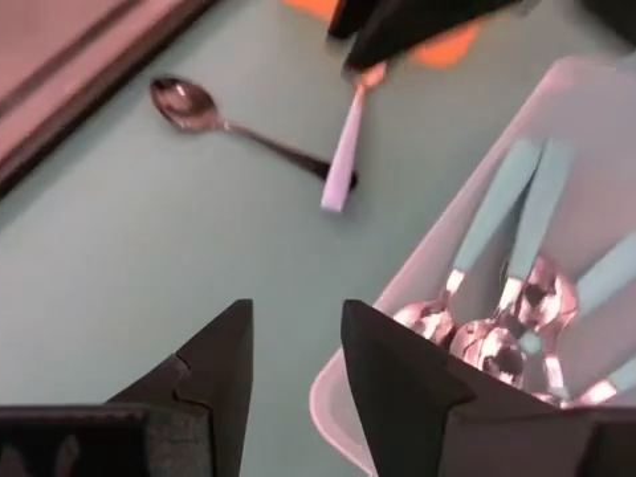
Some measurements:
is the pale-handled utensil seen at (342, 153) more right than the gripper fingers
Yep.
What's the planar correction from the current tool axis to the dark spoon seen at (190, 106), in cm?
6.4 cm to the left, then 4.1 cm up.
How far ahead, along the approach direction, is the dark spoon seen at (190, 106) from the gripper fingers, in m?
0.246 m.
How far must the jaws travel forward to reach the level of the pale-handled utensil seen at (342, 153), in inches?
8.5 in.
